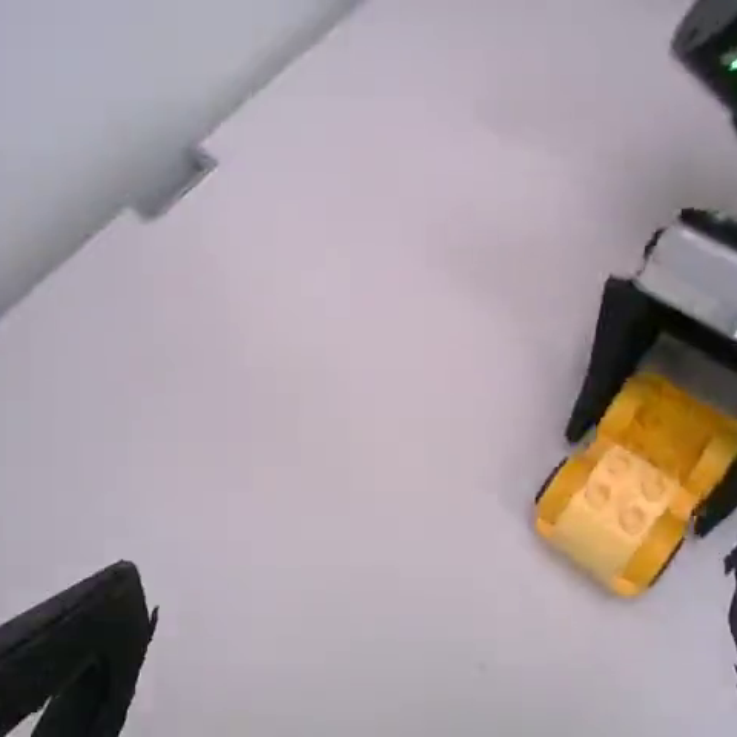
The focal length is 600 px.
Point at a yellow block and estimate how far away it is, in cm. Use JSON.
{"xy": [616, 507], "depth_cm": 24.4}
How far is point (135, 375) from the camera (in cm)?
35.1
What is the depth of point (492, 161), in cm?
38.4
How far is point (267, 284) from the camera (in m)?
0.367
